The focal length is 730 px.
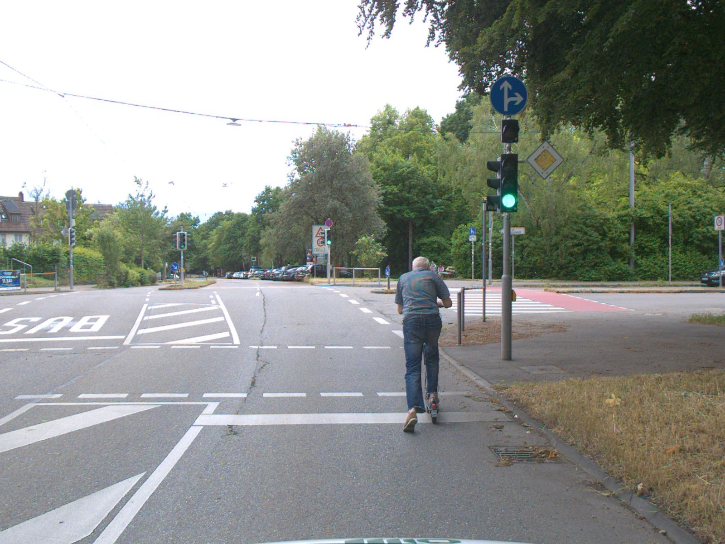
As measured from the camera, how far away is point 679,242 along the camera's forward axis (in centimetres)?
4279

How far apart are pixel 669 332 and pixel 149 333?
10.7 m

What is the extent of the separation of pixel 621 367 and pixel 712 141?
9433 mm

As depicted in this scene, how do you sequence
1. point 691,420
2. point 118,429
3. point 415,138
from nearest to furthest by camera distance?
point 691,420 → point 118,429 → point 415,138

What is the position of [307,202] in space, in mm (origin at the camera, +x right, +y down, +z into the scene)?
(-3909, -4675, 52046)

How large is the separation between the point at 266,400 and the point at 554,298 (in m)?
20.7

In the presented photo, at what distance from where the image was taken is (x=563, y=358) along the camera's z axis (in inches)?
445

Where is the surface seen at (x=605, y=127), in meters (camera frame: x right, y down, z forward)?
(6.55, -3.71, 19.69)

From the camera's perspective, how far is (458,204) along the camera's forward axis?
2497 inches

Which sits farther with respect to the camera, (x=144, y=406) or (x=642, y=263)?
(x=642, y=263)

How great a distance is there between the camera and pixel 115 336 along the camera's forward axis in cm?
1499

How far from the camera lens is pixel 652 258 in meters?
42.3

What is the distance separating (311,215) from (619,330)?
38.7 meters

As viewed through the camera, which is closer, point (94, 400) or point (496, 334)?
point (94, 400)

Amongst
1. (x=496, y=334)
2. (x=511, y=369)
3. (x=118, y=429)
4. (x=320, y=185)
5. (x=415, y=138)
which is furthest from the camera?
(x=415, y=138)

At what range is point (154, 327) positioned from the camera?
667 inches

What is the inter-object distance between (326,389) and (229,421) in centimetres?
215

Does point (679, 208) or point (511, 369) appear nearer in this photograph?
point (511, 369)

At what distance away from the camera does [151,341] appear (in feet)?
46.4

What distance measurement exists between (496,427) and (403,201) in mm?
54246

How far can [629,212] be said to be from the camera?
4181 centimetres

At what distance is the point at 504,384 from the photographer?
9061 mm

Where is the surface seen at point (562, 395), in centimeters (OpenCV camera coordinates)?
(207, 122, 756)
